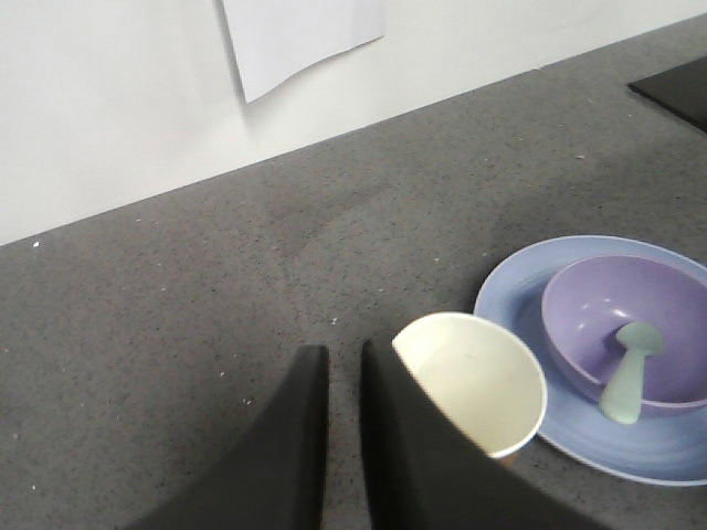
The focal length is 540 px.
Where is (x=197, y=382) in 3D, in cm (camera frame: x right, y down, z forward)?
(-12.3, 12.0, 46.6)

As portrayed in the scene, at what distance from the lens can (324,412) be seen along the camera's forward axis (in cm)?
10.0

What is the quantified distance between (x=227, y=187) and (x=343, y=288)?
0.220 meters

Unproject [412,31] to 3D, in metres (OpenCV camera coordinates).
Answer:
(0.087, -0.255, 0.657)

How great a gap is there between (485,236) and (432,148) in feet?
0.533

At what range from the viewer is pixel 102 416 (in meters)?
0.450

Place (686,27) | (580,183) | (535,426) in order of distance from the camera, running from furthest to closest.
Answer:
(686,27), (580,183), (535,426)

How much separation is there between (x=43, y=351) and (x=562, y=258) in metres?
0.485

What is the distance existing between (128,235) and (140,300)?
103mm

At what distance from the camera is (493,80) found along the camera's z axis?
29.91 inches

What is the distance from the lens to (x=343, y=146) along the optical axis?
27.22 inches

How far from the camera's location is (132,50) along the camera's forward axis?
0.538 meters

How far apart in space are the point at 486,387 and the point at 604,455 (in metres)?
0.116

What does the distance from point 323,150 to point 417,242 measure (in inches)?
7.95

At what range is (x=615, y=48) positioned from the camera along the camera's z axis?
31.50 inches

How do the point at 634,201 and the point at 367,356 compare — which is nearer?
the point at 367,356

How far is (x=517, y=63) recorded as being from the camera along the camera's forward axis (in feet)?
2.491

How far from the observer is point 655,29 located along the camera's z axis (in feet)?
2.709

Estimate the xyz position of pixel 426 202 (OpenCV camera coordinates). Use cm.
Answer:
(9.6, -4.4, 60.2)

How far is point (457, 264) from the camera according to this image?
0.532 metres

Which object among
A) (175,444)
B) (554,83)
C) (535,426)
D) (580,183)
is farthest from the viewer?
(554,83)

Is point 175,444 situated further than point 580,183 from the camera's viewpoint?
No

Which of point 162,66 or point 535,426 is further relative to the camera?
point 162,66
